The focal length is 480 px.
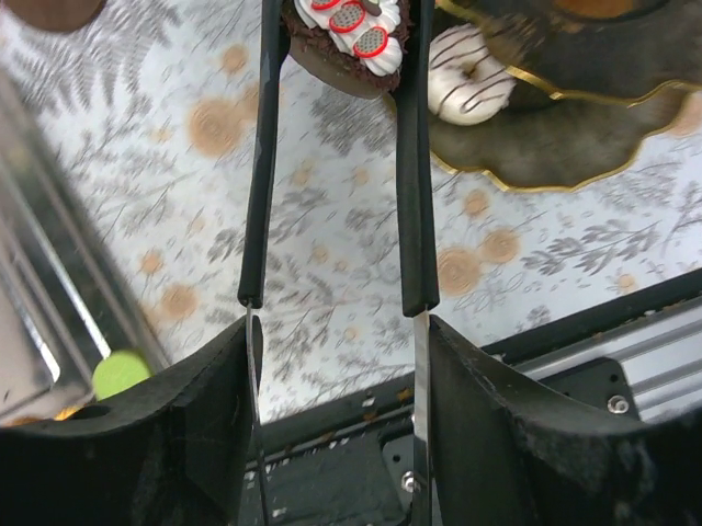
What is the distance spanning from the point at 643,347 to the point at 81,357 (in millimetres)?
450

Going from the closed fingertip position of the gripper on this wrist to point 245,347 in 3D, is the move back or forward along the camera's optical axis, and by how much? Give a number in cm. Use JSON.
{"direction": "back", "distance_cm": 2.6}

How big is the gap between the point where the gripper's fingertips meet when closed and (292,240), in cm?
23.3

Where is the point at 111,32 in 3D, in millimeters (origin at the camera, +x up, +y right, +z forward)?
(182, -189, 369)

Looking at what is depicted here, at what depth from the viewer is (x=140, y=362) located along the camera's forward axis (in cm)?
36.9

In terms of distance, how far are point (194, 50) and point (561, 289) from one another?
34.5 cm

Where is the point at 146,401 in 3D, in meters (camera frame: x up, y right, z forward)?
(-0.024, -0.035, 0.080)

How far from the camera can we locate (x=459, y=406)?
0.329 feet

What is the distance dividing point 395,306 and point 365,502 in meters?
0.160

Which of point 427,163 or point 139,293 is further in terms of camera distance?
point 139,293

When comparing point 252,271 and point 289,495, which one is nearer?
point 252,271

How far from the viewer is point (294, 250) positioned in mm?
375

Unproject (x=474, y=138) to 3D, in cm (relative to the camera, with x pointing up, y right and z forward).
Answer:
(9.2, 9.1, 35.2)

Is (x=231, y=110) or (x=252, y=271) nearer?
(x=252, y=271)

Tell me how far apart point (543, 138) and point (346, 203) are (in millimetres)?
157

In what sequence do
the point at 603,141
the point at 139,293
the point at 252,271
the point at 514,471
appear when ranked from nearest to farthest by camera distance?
the point at 514,471
the point at 252,271
the point at 603,141
the point at 139,293

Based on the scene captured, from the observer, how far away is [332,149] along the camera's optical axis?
37.3 cm

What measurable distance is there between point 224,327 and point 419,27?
28.6 centimetres

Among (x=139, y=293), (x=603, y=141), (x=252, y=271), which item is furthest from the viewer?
(x=139, y=293)

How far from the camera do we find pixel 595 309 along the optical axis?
15.01 inches

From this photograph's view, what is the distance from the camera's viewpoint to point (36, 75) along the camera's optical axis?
36.9 cm

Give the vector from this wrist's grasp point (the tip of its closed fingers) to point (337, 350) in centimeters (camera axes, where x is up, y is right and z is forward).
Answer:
(-4.9, -0.8, 22.8)

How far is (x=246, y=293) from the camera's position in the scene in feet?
0.410

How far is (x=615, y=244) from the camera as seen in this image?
1.236 ft

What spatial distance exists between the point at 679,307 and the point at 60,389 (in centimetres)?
50.5

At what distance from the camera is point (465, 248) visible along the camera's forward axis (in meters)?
0.376

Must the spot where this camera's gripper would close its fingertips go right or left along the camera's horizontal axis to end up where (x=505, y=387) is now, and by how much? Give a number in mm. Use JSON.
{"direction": "right", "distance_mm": 32}
